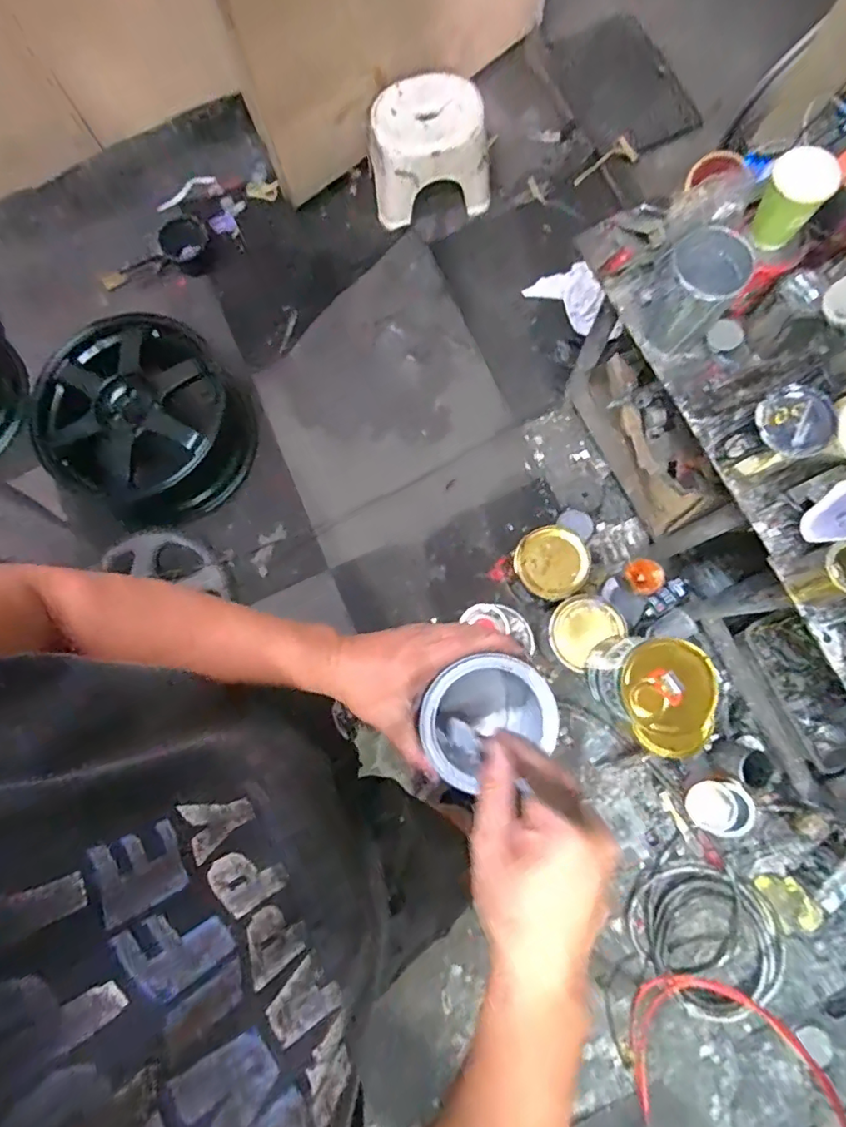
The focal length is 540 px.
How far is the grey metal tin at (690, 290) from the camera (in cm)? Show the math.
Endpoints: (738, 231), (649, 345)
Real size ~ 21.3 cm
Size in the image = sqrt((738 - 649)**2 + (345 - 231)**2) = 145 px
Depth = focal length * real size / size in the image = 540 * 21.3 / 145 = 79.3 cm
